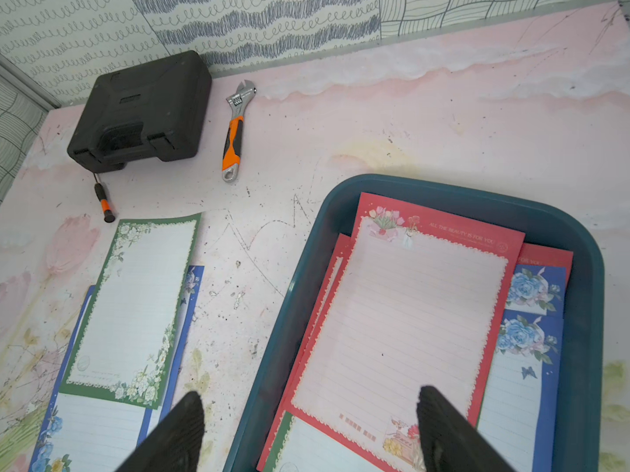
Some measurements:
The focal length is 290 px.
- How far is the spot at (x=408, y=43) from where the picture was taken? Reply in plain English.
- The spot at (x=408, y=43) appears at a camera distance of 49.0 cm.
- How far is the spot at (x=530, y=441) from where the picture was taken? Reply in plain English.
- The spot at (x=530, y=441) appears at a camera distance of 24.5 cm.
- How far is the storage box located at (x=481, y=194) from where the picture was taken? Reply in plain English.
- The storage box located at (x=481, y=194) appears at a camera distance of 28.9 cm.
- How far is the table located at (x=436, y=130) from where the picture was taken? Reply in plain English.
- The table located at (x=436, y=130) appears at a camera distance of 41.4 cm.
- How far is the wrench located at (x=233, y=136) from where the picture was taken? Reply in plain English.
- The wrench located at (x=233, y=136) appears at a camera distance of 48.5 cm.
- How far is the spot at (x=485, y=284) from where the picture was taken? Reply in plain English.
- The spot at (x=485, y=284) appears at a camera distance of 30.6 cm.
